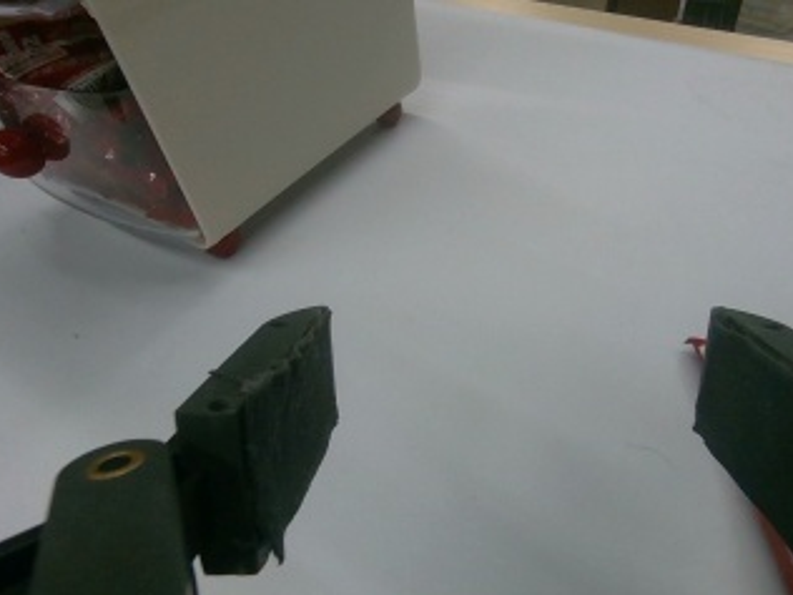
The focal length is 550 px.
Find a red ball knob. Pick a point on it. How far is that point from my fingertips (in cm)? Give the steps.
Where the fingertips would meet: pixel (509, 333), depth ≈ 11.2 cm
Red ball knob: pixel (13, 154), depth ≈ 19.4 cm
Forward = object depth − fingertip depth = 19.4 − 11.2 = 8.2 cm
Right of the fingertips ≈ -17.1 cm
Down from the fingertips ≈ -5.9 cm
Straight-line distance = √(forward² + right² + down²) = √(8.2² + (-17.1)² + (-5.9)²) = 19.9 cm
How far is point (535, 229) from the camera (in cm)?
23.8
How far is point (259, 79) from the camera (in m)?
0.206
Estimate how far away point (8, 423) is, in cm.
18.3
